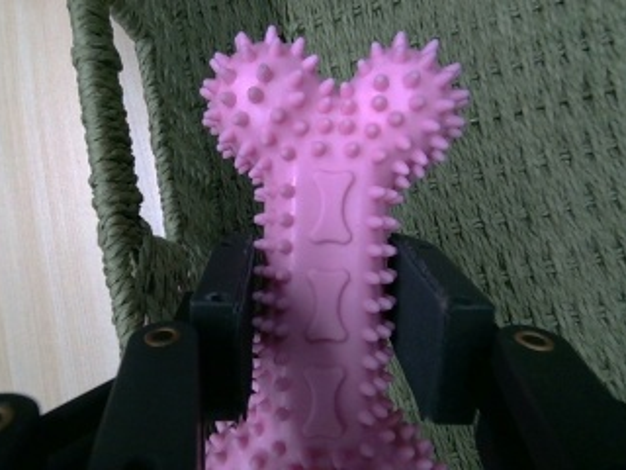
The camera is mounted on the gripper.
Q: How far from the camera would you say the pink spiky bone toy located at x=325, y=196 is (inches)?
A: 3.2 inches
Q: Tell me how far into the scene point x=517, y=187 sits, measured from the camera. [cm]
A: 21.5 centimetres
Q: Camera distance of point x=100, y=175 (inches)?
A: 4.2 inches
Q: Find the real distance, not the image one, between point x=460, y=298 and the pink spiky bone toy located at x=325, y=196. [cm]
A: 3.0 centimetres
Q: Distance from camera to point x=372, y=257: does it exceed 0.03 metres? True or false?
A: true
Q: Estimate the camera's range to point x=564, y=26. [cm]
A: 22.0 centimetres
